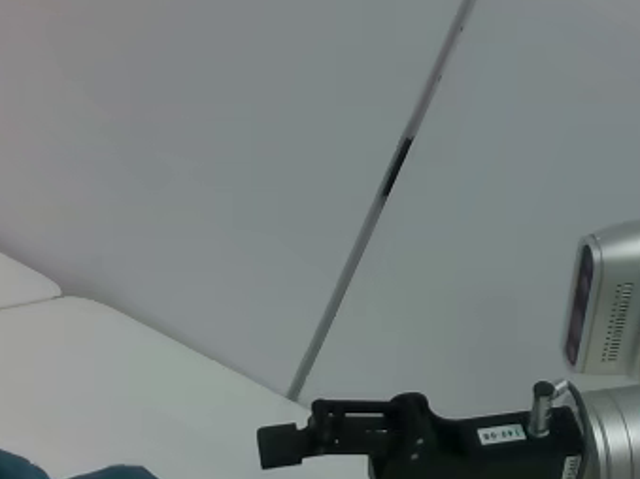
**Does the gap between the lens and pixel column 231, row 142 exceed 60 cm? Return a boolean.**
true

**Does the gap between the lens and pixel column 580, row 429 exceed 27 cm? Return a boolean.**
true

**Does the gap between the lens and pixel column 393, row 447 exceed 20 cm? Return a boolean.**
true

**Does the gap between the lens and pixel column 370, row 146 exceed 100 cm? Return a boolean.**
false

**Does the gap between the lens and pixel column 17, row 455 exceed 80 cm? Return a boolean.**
false

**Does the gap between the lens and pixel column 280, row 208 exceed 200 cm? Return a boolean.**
false

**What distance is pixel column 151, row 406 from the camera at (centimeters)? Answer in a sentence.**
Pixel column 151, row 406 sits about 69.2 cm away.

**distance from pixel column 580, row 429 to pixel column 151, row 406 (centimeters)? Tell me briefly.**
roughly 28.9 cm

